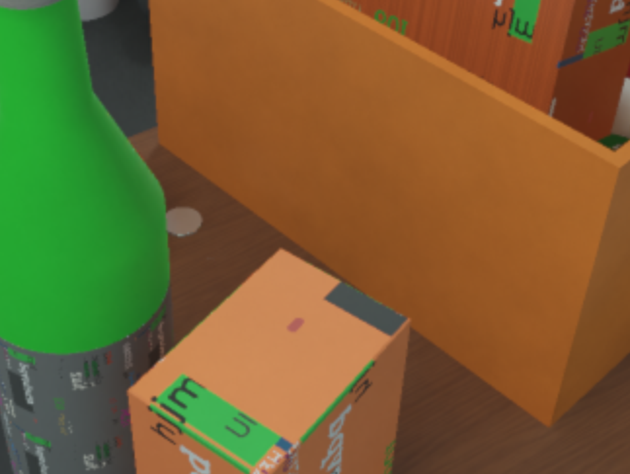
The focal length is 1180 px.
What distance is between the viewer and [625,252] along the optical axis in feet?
1.77

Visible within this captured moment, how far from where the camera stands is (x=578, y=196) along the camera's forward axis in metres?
0.50

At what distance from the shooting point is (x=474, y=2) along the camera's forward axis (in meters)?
0.55

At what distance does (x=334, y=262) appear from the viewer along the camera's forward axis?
0.66 m

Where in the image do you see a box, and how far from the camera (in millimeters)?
[268,463], 391 millimeters

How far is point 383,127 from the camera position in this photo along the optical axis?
571mm

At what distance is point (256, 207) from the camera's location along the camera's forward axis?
2.277 ft

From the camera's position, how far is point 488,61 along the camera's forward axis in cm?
55.7

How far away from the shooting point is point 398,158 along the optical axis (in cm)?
57.5
